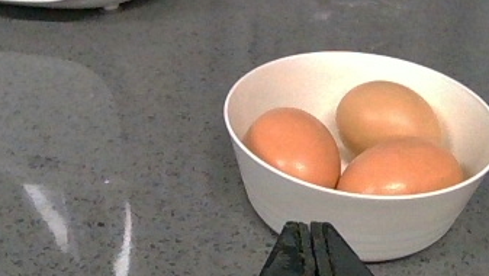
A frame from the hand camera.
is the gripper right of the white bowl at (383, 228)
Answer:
No.
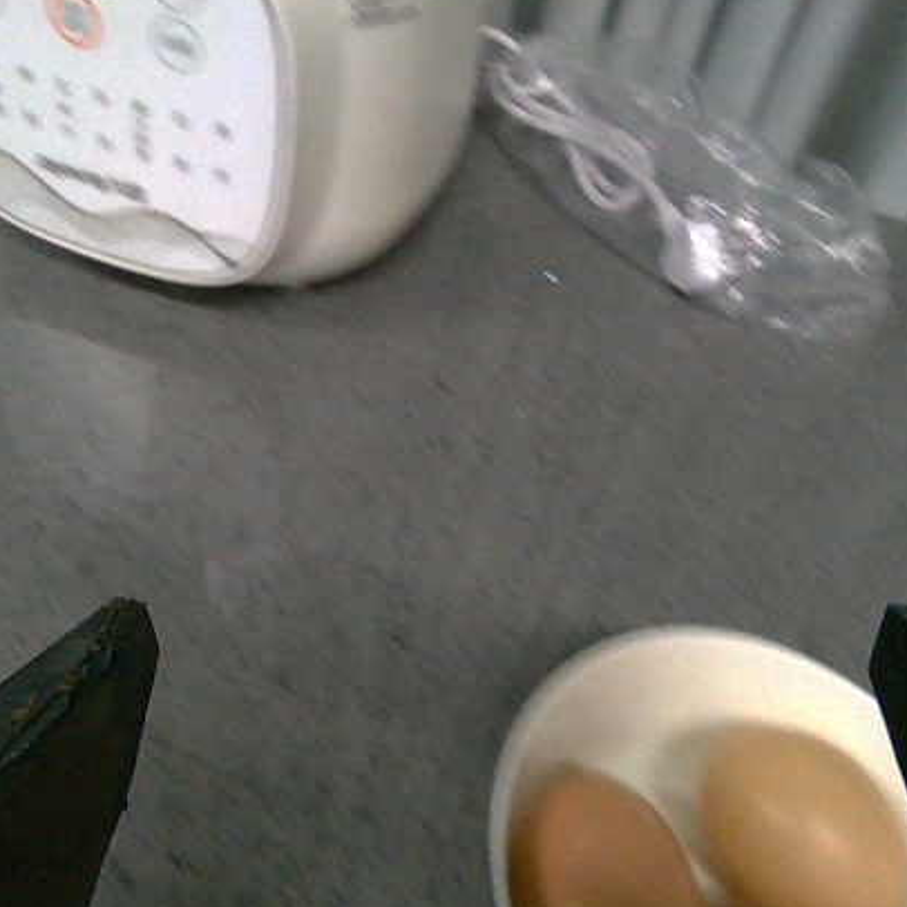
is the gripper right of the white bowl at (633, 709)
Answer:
No.
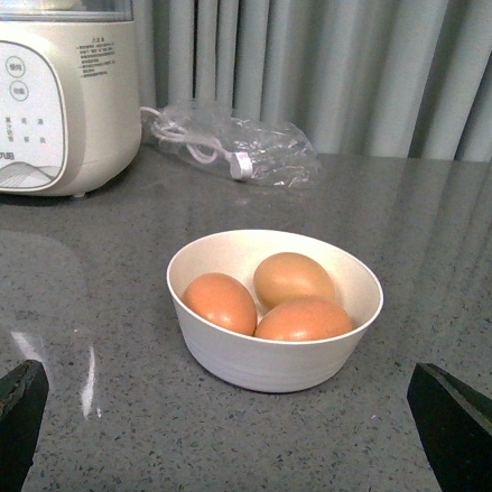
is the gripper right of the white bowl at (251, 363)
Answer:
No.
